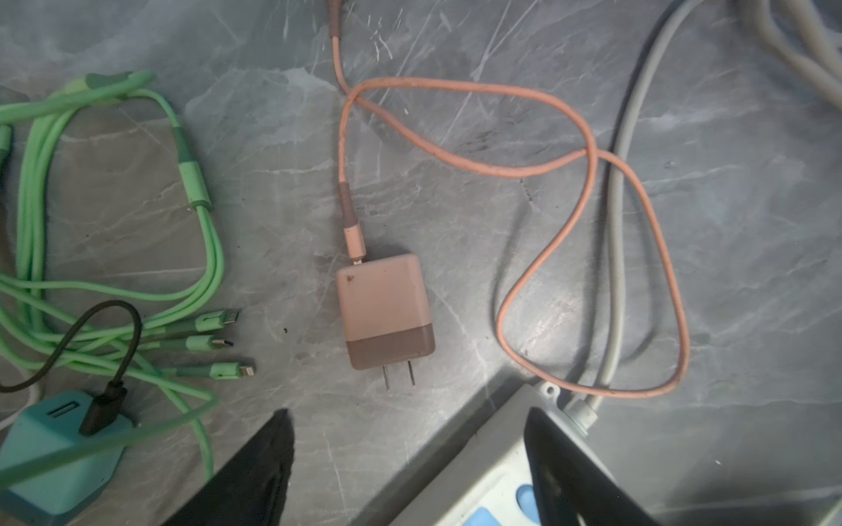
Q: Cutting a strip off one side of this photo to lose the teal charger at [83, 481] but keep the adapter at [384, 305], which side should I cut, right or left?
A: Left
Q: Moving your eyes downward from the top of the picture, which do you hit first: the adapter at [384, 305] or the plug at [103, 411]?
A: The adapter
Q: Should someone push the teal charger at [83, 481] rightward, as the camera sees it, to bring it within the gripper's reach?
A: Yes
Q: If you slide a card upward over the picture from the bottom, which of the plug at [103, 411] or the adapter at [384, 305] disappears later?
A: The adapter
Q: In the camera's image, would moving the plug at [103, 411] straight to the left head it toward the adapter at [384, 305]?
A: No
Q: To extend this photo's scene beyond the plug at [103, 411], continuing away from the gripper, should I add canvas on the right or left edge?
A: Left
